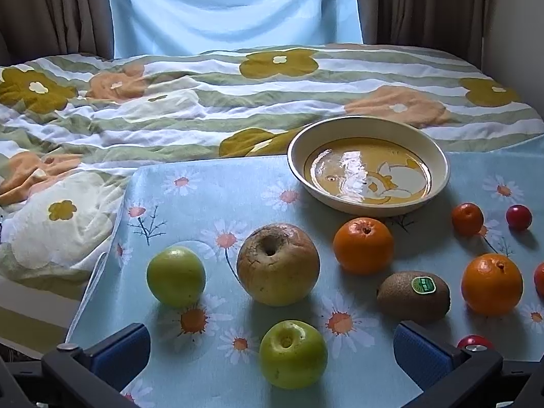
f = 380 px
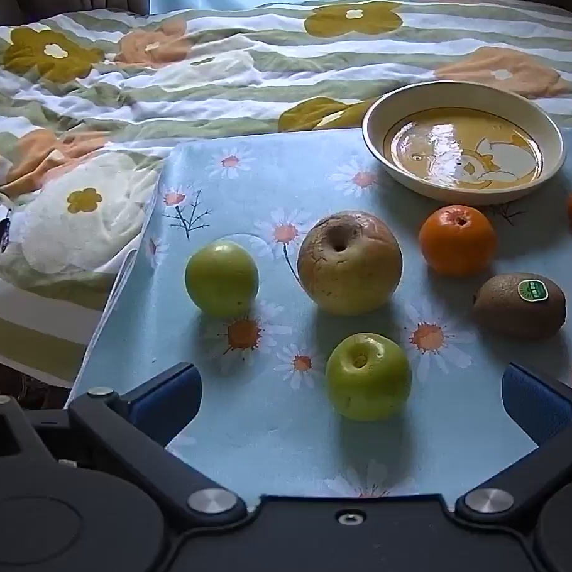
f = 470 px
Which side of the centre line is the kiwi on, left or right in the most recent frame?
right
